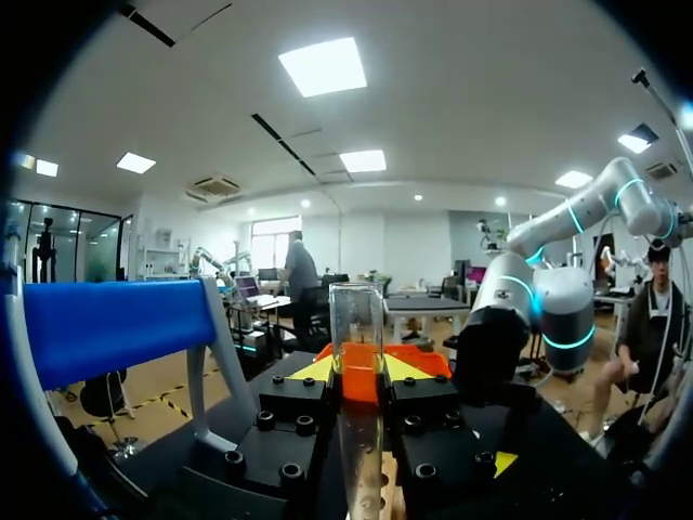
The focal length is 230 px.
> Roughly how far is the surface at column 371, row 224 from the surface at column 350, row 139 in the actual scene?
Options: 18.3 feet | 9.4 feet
9.4 feet
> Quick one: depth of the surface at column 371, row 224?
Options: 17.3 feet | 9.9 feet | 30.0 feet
17.3 feet
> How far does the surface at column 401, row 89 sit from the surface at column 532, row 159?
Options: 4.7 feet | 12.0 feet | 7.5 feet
7.5 feet
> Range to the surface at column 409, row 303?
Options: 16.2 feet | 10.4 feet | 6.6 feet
6.6 feet
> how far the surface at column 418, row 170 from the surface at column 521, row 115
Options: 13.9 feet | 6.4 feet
6.4 feet
